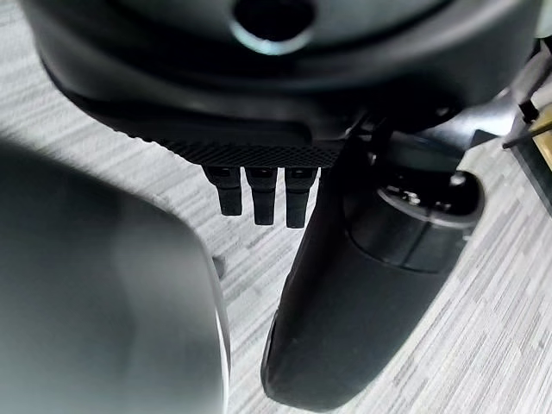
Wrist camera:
Question: the surface at column 291, row 180 or the surface at column 260, row 116 nearer to camera
Answer: The surface at column 260, row 116

Question: the surface at column 56, row 286 or the surface at column 298, row 281 nearer to camera
Answer: The surface at column 298, row 281

Question: the surface at column 259, row 323 or the surface at column 150, row 316 nearer to camera
Answer: The surface at column 150, row 316

Question: What distance separates the surface at column 306, row 298 from the camera (millimetres)?
Answer: 65 millimetres

Question: Measure the straight-line distance from the surface at column 306, row 298 to the surface at column 291, row 180. Use millimetres.
Answer: 83 millimetres

